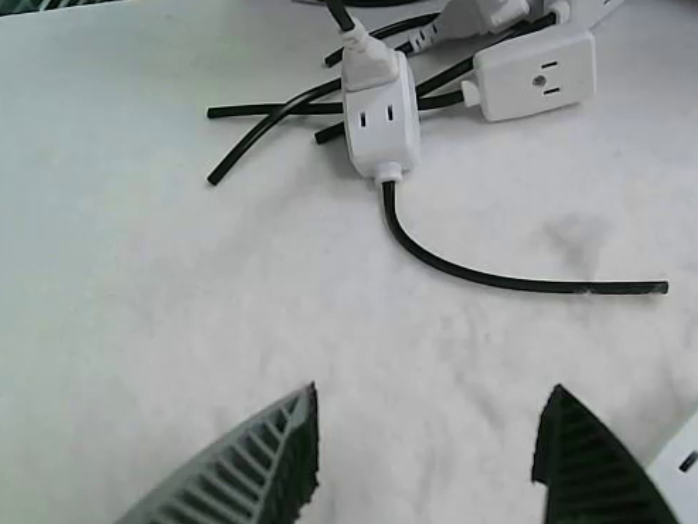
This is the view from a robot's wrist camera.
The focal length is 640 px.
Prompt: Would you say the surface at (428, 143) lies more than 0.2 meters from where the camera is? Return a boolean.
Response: true

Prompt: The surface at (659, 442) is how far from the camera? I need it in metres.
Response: The depth is 0.184 meters.

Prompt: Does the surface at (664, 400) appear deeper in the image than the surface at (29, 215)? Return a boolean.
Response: false

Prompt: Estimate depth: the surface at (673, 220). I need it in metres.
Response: I'd say 0.239 meters.

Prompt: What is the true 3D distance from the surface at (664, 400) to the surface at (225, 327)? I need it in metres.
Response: About 0.153 meters apart.

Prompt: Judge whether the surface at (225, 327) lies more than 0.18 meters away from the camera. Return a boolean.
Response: true

